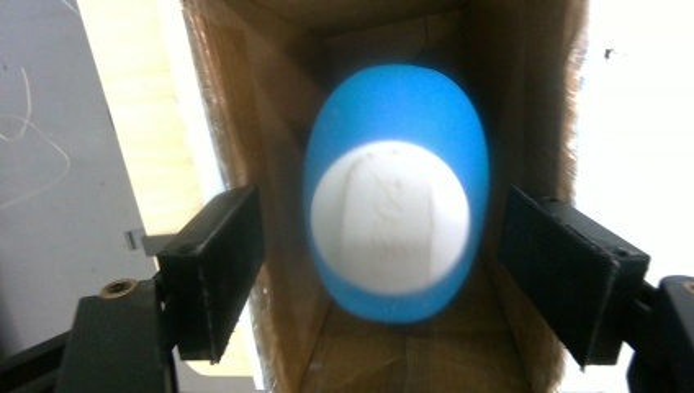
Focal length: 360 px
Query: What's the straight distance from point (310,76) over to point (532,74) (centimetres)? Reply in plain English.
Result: distance from point (310,76) to point (532,74) is roughly 11.6 cm
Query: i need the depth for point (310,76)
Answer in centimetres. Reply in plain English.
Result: From the look of it, point (310,76) is 19.1 cm from the camera.
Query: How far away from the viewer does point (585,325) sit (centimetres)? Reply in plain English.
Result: Looking through the camera, point (585,325) is about 6.9 cm away.
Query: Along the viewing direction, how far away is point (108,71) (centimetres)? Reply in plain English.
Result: The camera sees point (108,71) at a depth of 29.6 cm.
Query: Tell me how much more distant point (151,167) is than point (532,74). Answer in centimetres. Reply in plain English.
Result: The distance from the camera to point (151,167) exceeds that to point (532,74) by 20.6 cm.
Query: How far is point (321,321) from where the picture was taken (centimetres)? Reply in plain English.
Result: Point (321,321) is at a depth of 17.3 cm.
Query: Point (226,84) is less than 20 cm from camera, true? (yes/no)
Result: Yes.
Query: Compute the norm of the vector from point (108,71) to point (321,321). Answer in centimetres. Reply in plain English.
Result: Measured in 3D, the distance from point (108,71) to point (321,321) is 27.9 cm.
